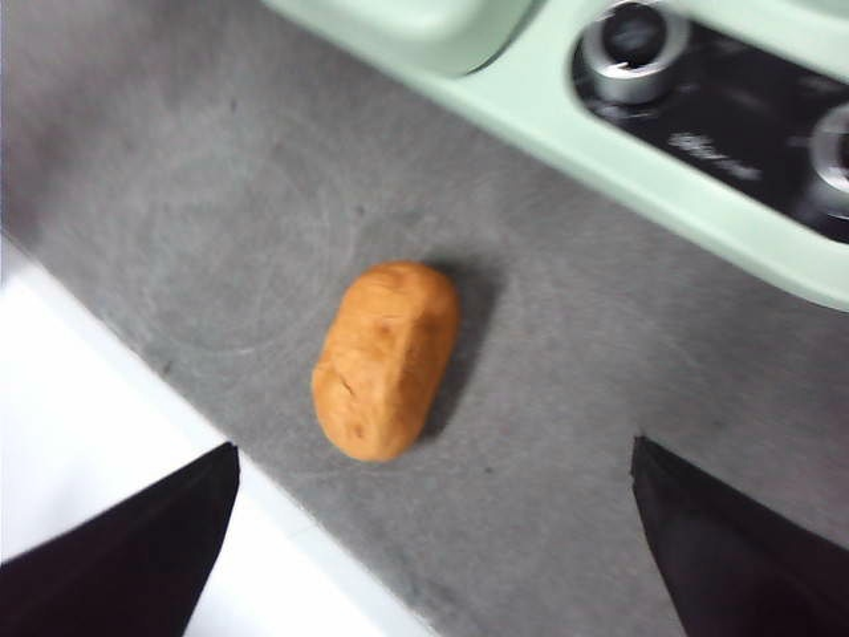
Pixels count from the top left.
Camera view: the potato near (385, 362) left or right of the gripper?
left
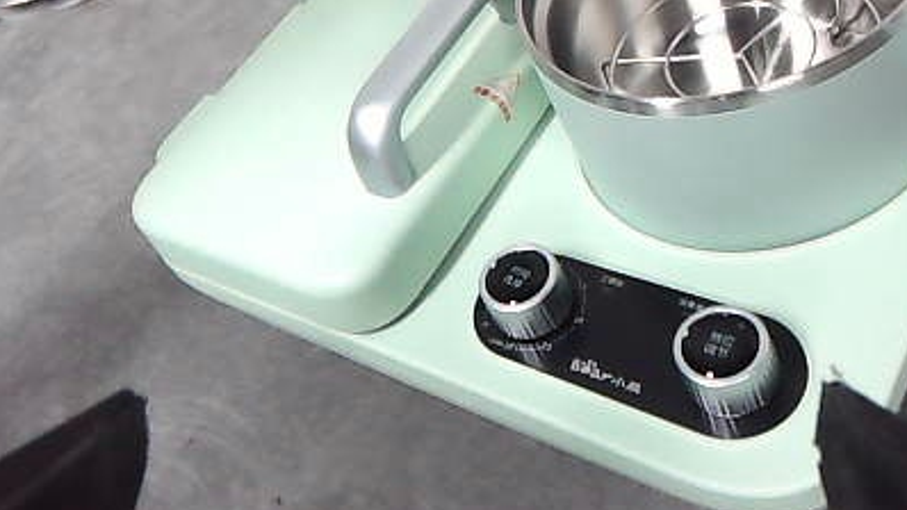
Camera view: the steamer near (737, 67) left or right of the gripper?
right
